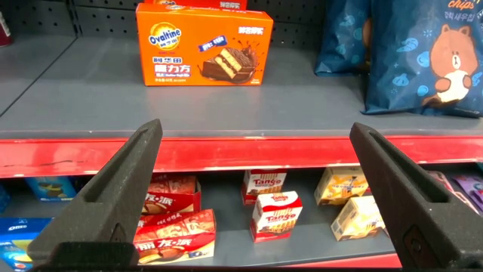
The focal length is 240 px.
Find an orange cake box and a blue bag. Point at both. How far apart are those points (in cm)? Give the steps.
Orange cake box: at (204, 44), depth: about 32.2 cm
Blue bag: at (346, 38), depth: about 41.9 cm
Offset across the image: about 23.5 cm
Depth offset = 41.9 - 32.2 = 9.7 cm
Distance = sqrt(offset across the image^2 + depth offset^2) = sqrt(23.5^2 + 9.7^2) = 25.4 cm
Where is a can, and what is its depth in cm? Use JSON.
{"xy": [5, 35], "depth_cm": 38.2}
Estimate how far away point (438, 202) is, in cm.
7.7
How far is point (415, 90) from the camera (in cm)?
32.4
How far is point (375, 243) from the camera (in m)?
0.635
